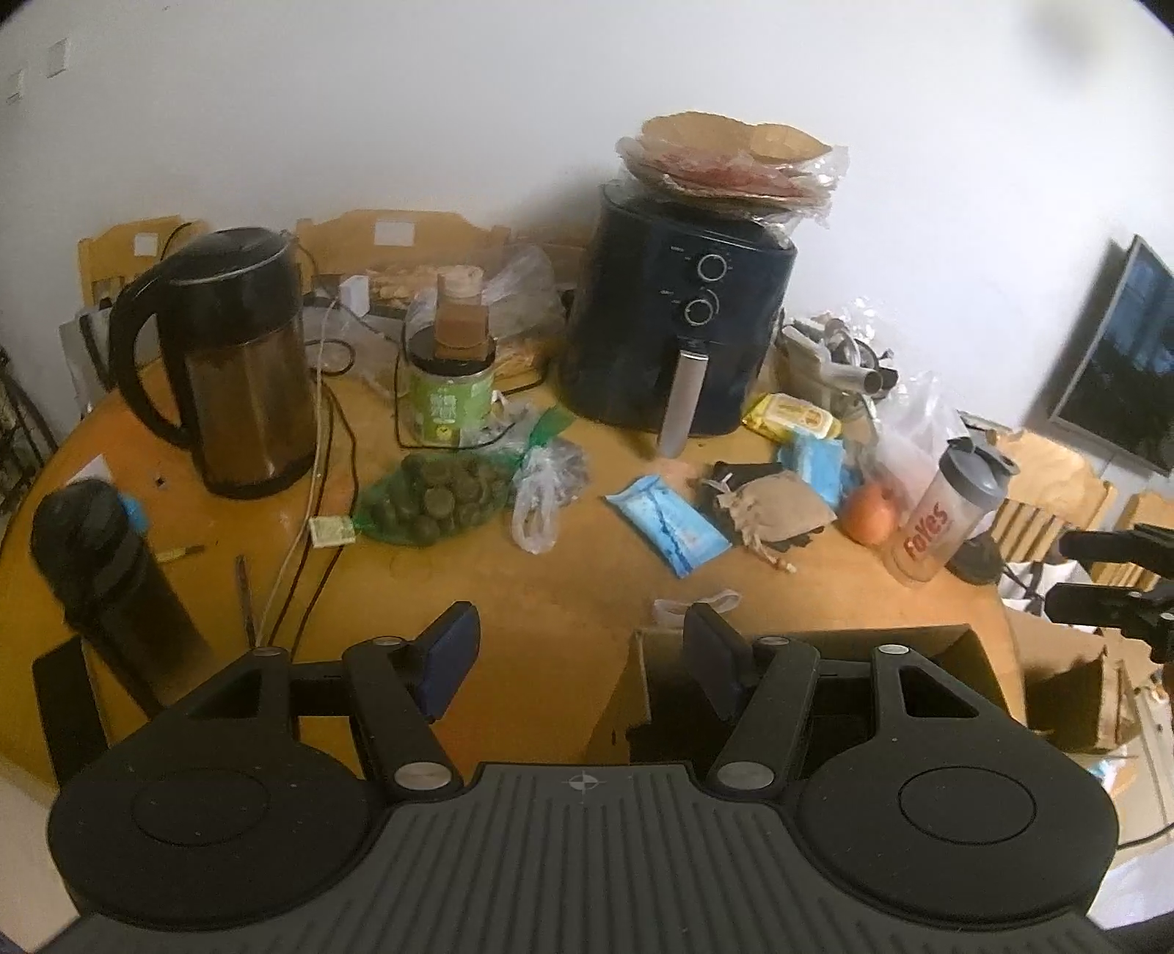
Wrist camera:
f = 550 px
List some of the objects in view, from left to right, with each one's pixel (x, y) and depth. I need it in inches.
1. black electric kettle: [226, 305], 14.5 in
2. cardboard box: [401, 247], 32.7 in
3. green mesh bag: [431, 497], 18.9 in
4. green tin can: [449, 399], 21.5 in
5. black air fryer: [676, 307], 21.7 in
6. blue wipes packet: [686, 540], 21.1 in
7. yellow wipes packet: [777, 417], 28.1 in
8. blue wipes packet: [819, 463], 25.2 in
9. clear shaker bottle: [972, 479], 17.7 in

